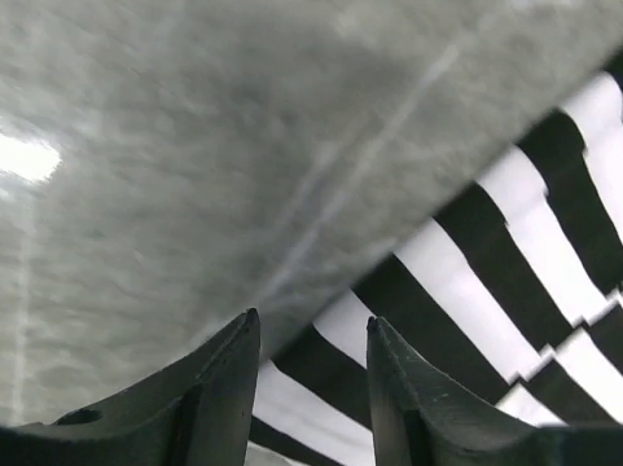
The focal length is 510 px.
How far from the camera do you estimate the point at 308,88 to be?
155 millimetres

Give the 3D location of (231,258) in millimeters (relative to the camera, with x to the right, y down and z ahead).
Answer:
(-26, 9, 168)

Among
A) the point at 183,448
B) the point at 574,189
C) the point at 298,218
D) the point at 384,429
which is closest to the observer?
the point at 183,448

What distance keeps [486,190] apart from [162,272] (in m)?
0.117

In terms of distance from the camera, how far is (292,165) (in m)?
0.162

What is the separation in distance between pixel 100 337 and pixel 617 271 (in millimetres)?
212

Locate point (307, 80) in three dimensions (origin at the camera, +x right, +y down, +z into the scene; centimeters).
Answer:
(-0.1, -4.5, 15.4)

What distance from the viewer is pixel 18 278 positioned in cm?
15.2

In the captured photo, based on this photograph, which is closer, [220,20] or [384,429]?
[384,429]

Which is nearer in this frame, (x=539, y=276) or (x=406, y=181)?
(x=406, y=181)

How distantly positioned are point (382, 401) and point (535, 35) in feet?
0.442

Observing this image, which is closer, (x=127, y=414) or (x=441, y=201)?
(x=127, y=414)

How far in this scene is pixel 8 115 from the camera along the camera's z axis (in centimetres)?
13.6

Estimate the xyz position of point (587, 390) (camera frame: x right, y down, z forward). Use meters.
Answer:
(0.138, 0.078, 0.242)

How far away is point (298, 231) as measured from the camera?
0.172 meters

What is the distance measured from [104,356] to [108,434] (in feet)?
0.390

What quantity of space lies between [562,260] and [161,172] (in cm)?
16.2

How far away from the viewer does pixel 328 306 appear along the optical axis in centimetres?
18.7

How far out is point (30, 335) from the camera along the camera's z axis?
15.9 cm

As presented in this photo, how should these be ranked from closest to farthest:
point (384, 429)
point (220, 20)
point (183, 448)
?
point (183, 448) → point (384, 429) → point (220, 20)

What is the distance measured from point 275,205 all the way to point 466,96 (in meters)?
0.074

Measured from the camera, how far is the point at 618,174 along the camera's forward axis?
0.649 feet

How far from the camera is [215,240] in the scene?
0.540ft
